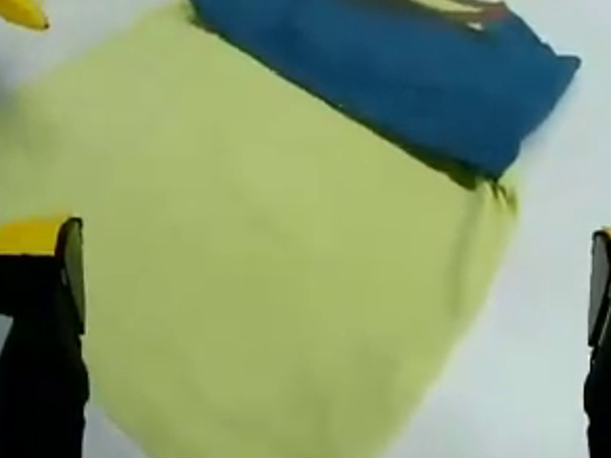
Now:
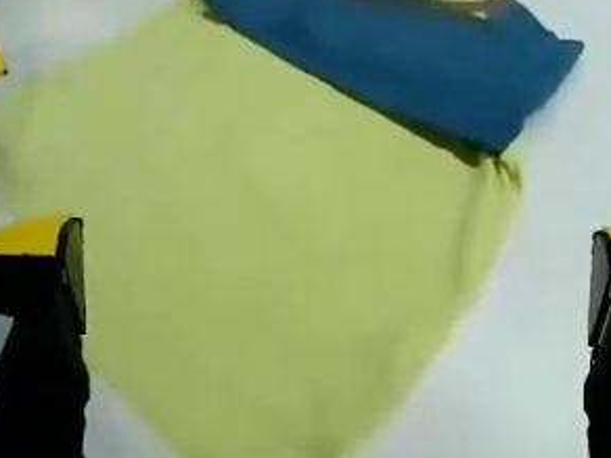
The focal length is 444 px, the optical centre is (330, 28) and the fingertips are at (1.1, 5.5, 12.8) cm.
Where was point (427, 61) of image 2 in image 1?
[423, 75]
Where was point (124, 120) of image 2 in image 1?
[113, 128]
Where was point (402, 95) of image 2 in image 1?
[396, 110]
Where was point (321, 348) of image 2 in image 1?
[318, 371]
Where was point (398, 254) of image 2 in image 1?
[394, 278]
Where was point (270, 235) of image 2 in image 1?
[264, 255]
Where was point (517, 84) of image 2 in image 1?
[514, 101]
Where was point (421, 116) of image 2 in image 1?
[416, 134]
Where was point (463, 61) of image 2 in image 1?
[458, 75]
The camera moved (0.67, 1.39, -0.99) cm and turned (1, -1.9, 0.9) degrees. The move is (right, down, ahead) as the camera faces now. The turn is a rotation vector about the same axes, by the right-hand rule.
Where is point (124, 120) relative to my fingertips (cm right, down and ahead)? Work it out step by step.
In image 1: (113, 128)
Lens distortion: too large to triangulate
Depth by eye ≈ 29.5 cm
Right of the camera ≈ -15.0 cm
Down from the camera ≈ 6.7 cm
From the fingertips = (right, down, depth) - fingertips = (-15.0, 6.7, 29.5) - (1.1, 5.5, 12.8) = (-16.1, 1.2, 16.7) cm
Between the fingers? no
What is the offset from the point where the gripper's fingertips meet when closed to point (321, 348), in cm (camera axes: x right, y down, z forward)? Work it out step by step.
In image 1: (318, 371)
Lens distortion: too large to triangulate
Depth by eye ≈ 16.8 cm
Right of the camera ≈ -0.4 cm
Down from the camera ≈ 15.0 cm
From the fingertips = (right, down, depth) - fingertips = (-0.4, 15.0, 16.8) - (1.1, 5.5, 12.8) = (-1.5, 9.5, 4.0) cm
Between the fingers? no
